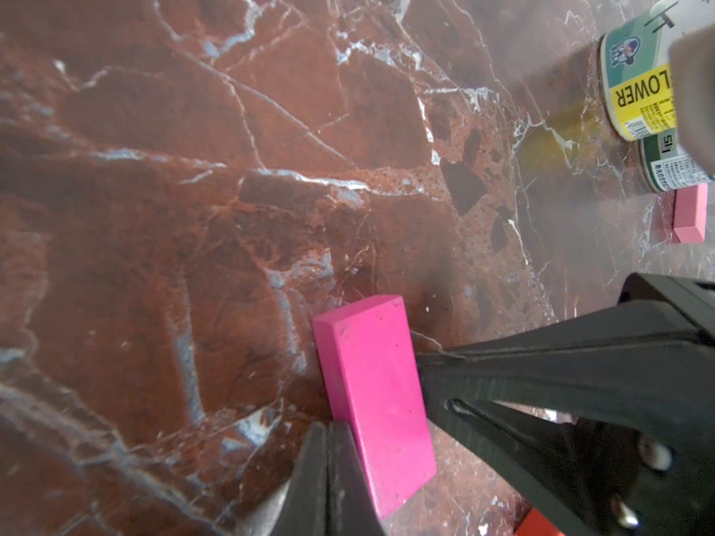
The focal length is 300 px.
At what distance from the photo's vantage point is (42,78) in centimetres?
6.2

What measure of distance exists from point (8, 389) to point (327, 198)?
93mm

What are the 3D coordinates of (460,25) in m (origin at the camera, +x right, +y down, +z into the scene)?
(0.049, -0.110, 0.151)

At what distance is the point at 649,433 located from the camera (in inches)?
3.06

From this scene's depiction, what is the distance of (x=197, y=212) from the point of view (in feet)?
0.26

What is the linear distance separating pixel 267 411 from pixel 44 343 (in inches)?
2.24

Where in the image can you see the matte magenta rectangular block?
[375,408]

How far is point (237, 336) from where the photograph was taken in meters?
0.09

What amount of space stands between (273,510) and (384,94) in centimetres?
14.2

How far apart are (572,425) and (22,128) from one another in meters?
0.18

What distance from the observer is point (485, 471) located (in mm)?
146

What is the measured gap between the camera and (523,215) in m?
0.17

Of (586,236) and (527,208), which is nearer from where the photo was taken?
(527,208)

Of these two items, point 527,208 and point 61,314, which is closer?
point 61,314

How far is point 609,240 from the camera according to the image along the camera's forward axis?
0.24 metres

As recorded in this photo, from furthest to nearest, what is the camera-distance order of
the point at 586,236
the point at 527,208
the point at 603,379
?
the point at 586,236 → the point at 527,208 → the point at 603,379

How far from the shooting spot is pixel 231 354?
0.275 ft

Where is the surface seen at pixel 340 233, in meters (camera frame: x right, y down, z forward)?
(-0.007, -0.011, 0.107)
